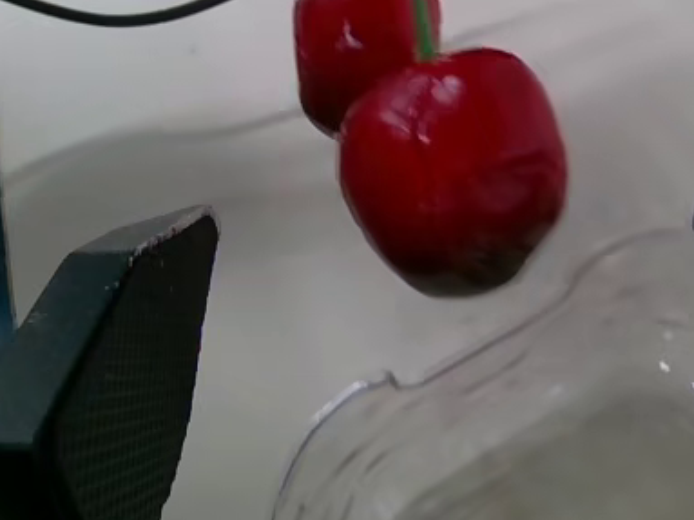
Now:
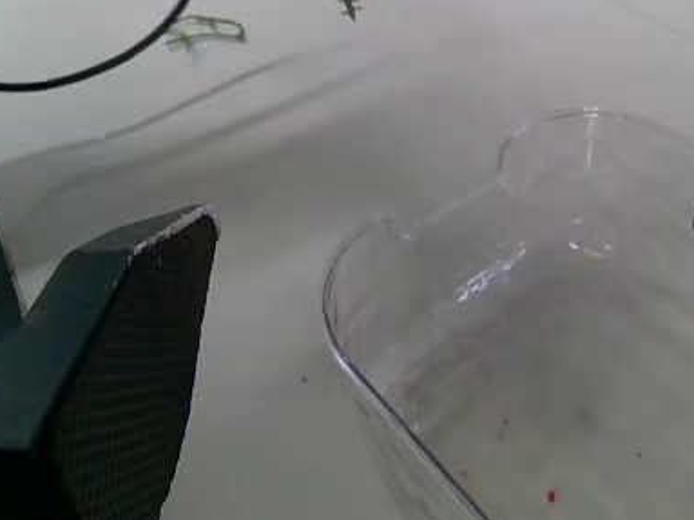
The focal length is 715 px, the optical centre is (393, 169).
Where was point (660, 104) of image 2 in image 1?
out of view
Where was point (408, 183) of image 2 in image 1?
hidden
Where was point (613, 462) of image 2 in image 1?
out of view
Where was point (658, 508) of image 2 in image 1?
out of view
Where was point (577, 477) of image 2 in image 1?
out of view
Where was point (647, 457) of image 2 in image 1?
out of view
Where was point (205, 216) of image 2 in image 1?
on the gripper
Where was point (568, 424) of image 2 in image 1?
out of view
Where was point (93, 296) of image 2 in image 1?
on the gripper
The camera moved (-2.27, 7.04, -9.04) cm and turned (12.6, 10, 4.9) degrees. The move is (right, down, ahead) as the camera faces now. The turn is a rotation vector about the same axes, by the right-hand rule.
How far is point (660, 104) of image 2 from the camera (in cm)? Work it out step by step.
Same point in image 1: out of view, so can't triangulate
Estimated depth ≈ 37.9 cm
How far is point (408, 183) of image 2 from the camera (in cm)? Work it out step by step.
Same point in image 1: hidden, so can't triangulate
Estimated depth ≈ 35.3 cm
